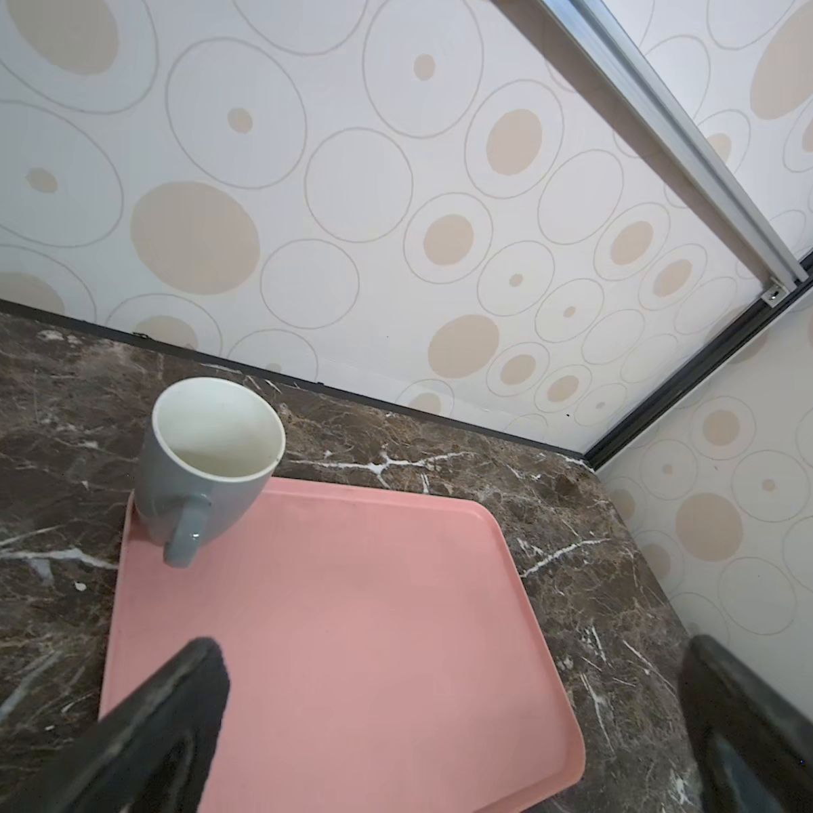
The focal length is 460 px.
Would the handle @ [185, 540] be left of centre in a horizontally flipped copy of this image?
No
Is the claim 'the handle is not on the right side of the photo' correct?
Yes
